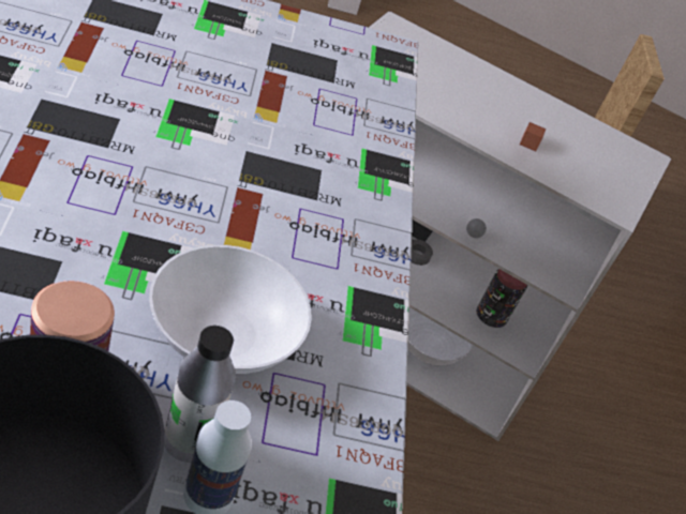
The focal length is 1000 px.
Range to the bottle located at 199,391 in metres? 0.876m, roughly.
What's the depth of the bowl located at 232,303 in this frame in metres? Its depth is about 1.101m.
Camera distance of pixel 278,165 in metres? The depth is 1.299m.
